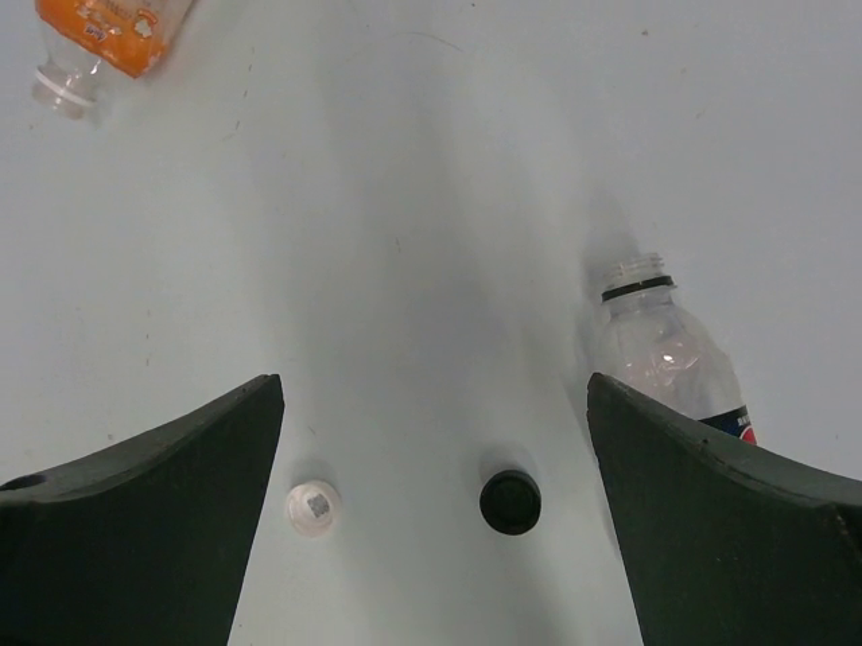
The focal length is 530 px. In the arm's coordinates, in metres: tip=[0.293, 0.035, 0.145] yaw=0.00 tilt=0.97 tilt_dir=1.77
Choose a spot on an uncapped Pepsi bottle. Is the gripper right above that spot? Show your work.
Uncapped Pepsi bottle: at (667, 357)
Spot straight below the gripper: (506, 371)
Gap right in the image ≈ 0.072 m
Gap up in the image ≈ 0.007 m
Image right, in the arm's axes = (cos(yaw), sin(yaw)) = (cos(0.00), sin(0.00)) = (1.000, 0.000)
Image up, in the arm's axes = (-sin(yaw), cos(yaw)) = (0.000, 1.000)
Move = gap right × image right + gap up × image up = 0.072 × (1.000, 0.000) + 0.007 × (0.000, 1.000) = (0.072, 0.007) m
New position = tip + move = (0.293, 0.035) + (0.072, 0.007) = (0.365, 0.042) m
Length of the move = √(0.072² + 0.007²) = 0.072 m
Lined up (within 0.02 m)? 0.072 ≥ 0.02, so no
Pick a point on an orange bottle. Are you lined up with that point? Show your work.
Orange bottle: at (113, 35)
Spot straight below the gripper: (506, 371)
Gap right in the image ≈ -0.203 m
Gap up in the image ≈ 0.185 m
Image right, in the arm's axes = (cos(yaw), sin(yaw)) = (cos(0.00), sin(0.00)) = (1.000, 0.000)
Image up, in the arm's axes = (-sin(yaw), cos(yaw)) = (0.000, 1.000)
Move = gap right × image right + gap up × image up = -0.203 × (1.000, 0.000) + 0.185 × (0.000, 1.000) = (-0.203, 0.185) m
New position = tip + move = (0.293, 0.035) + (-0.203, 0.185) = (0.090, 0.220) m
Length of the move = √((-0.203)² + 0.185²) = 0.275 m
Lined up (within 0.02 m)? 0.275 ≥ 0.02, so no
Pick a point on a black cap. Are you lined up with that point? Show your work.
Black cap: at (512, 501)
Spot straight below the gripper: (506, 371)
Gap right in the image ≈ 0.004 m
Gap up in the image ≈ -0.064 m
Image right, in the arm's axes = (cos(yaw), sin(yaw)) = (cos(0.00), sin(0.00)) = (1.000, 0.000)
Image up, in the arm's axes = (-sin(yaw), cos(yaw)) = (0.000, 1.000)
Move = gap right × image right + gap up × image up = 0.004 × (1.000, 0.000) + (-0.064) × (0.000, 1.000) = (0.004, -0.064) m
New position = tip + move = (0.293, 0.035) + (0.004, -0.064) = (0.297, -0.029) m
Length of the move = √(0.004² + (-0.064)²) = 0.064 m
Lined up (within 0.02 m)? 0.064 ≥ 0.02, so no
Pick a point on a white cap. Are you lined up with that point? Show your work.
White cap: at (313, 506)
Spot straight below the gripper: (506, 371)
Gap right in the image ≈ -0.110 m
Gap up in the image ≈ -0.077 m
Image right, in the arm's axes = (cos(yaw), sin(yaw)) = (cos(0.00), sin(0.00)) = (1.000, 0.000)
Image up, in the arm's axes = (-sin(yaw), cos(yaw)) = (0.000, 1.000)
Move = gap right × image right + gap up × image up = -0.110 × (1.000, 0.000) + (-0.077) × (0.000, 1.000) = (-0.110, -0.077) m
New position = tip + move = (0.293, 0.035) + (-0.110, -0.077) = (0.183, -0.042) m
Length of the move = √((-0.110)² + (-0.077)²) = 0.134 m
Lined up (within 0.02 m)? 0.134 ≥ 0.02, so no
